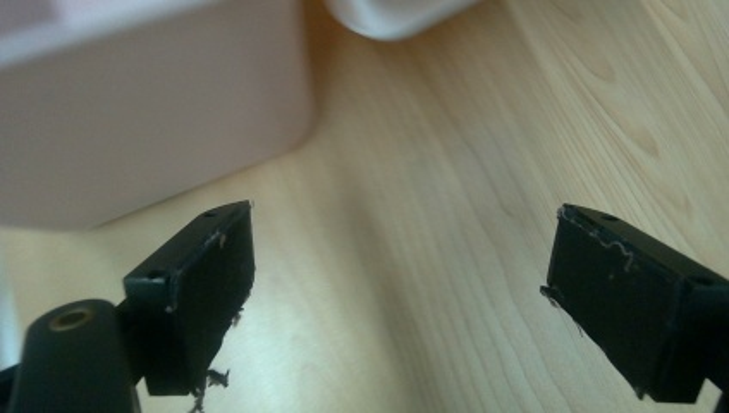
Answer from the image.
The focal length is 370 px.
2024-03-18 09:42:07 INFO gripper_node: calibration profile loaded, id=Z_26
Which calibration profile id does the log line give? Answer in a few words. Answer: Profile id Z_26
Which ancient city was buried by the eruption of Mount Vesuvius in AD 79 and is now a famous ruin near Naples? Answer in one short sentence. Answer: The city was Pompeii.
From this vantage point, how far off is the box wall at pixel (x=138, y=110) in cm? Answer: 12 cm
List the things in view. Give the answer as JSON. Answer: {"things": ["pale box-like container", "white object at the top edge", "light wood-grain surface", "two black gripper fingers"]}
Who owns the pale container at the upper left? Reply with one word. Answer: Unknown
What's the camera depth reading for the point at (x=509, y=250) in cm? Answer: 19 cm
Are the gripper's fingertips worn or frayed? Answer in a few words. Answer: Yes, they look frayed.
